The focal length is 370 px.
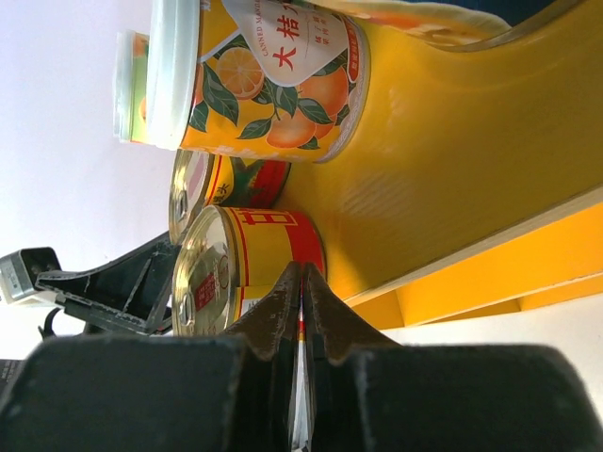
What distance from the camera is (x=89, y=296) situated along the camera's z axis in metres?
0.290

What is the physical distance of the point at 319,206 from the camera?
16.8 centimetres

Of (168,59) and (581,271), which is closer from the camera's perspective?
(168,59)

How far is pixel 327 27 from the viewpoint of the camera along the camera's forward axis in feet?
0.408

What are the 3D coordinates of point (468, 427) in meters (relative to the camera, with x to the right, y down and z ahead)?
(0.013, 0.017, 0.030)

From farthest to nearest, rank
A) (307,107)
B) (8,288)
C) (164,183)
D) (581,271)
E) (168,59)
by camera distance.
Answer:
1. (164,183)
2. (8,288)
3. (581,271)
4. (307,107)
5. (168,59)

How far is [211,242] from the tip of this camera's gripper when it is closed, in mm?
45

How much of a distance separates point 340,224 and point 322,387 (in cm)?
10.5

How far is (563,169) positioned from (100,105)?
0.676 meters

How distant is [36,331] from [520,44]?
77.9cm

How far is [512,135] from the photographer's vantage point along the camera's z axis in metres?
0.088

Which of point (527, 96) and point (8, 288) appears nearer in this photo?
point (527, 96)

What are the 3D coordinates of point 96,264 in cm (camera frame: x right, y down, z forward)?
(-37.3, 6.9, 65.4)

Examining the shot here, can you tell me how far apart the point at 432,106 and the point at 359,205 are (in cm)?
4.6

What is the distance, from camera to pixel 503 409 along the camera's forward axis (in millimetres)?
31

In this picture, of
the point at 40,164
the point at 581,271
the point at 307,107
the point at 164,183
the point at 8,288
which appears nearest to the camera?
the point at 307,107

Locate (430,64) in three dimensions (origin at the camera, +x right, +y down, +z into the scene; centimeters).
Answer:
(3.7, -4.8, 10.8)

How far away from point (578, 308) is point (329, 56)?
403 millimetres

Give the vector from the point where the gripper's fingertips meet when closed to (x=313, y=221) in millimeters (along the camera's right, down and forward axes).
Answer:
(6, -19, 23)

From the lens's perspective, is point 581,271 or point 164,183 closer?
point 581,271

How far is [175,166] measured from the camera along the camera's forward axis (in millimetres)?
274

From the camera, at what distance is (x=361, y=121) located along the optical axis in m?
0.139

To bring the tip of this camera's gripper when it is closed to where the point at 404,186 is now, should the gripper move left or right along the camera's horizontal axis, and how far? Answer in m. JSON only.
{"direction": "right", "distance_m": 0.034}

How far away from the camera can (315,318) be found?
0.088 meters

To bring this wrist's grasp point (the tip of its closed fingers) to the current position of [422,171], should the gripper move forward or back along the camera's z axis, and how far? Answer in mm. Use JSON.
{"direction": "back", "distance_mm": 37}

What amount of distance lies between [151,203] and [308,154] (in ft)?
1.957

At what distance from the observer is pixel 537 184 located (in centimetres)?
8.3
